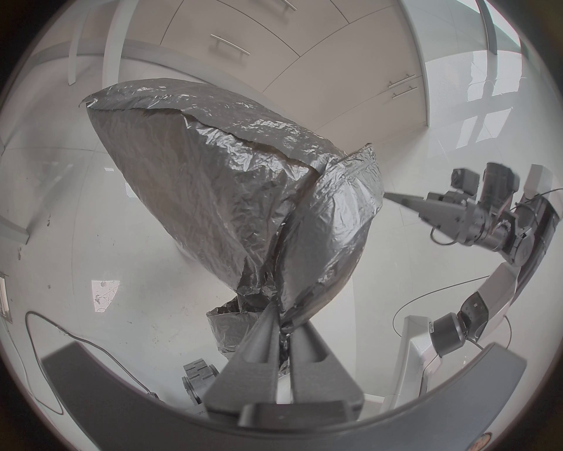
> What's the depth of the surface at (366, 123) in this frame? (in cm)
roughly 69.5 cm
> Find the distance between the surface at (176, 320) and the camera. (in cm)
roughly 27.1 cm
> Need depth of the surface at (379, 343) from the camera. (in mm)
roughly 759 mm
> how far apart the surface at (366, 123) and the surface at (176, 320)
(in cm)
roughly 116.2 cm
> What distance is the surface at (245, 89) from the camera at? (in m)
roughly 0.510 m
